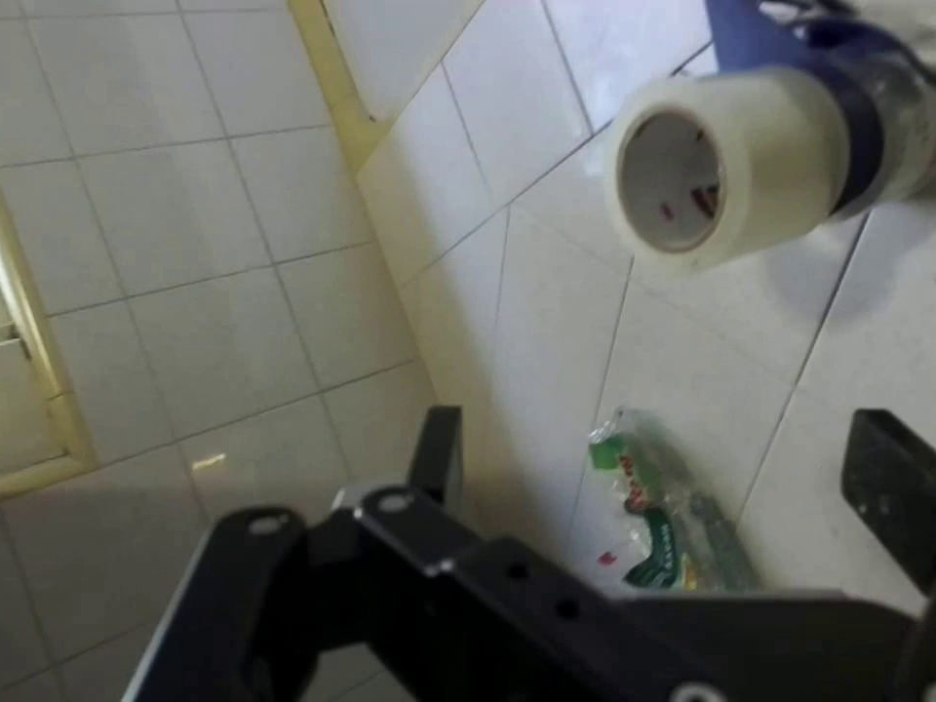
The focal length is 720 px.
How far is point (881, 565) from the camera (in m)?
0.313
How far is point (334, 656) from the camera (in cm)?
53.6
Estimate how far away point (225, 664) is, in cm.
8.2
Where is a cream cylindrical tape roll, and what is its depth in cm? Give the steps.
Pixel: (728, 144)
Endpoints: (606, 196), (845, 128)
Apparent size = √((845 - 606)² + (196 - 128)²) = 248 px
Physical size ≈ 7.3 cm
Distance from the camera = focal length × physical size / apparent size = 720 × 7.3 / 248 = 21.2 cm
